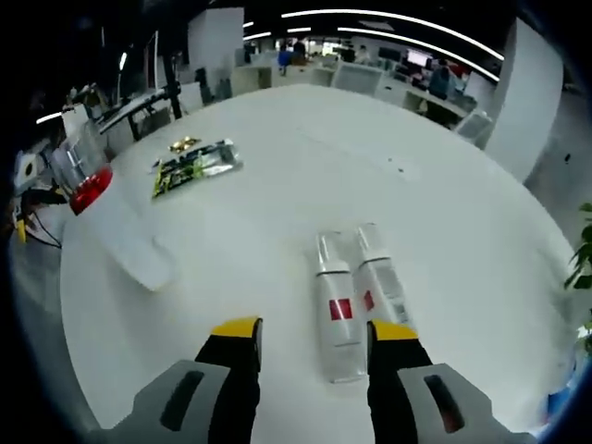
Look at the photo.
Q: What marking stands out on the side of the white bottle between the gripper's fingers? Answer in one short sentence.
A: It has a red, roughly square patch on its side.
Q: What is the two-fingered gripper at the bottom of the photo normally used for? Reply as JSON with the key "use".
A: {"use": "grasping and holding objects"}
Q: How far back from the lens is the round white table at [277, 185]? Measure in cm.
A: 25.2 cm
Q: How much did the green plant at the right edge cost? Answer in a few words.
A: Can't tell from the photo.
